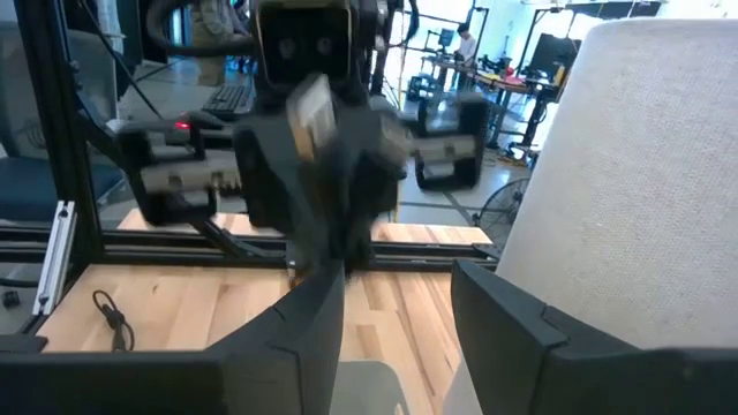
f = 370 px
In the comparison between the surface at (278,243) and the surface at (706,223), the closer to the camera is the surface at (706,223).
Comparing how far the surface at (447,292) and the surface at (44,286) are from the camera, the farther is the surface at (447,292).
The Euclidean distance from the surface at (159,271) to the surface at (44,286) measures 13.9 cm.
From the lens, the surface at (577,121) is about 14.7 cm away.
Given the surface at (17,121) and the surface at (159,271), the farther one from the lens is the surface at (17,121).
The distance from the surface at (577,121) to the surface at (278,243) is 58.5 cm.
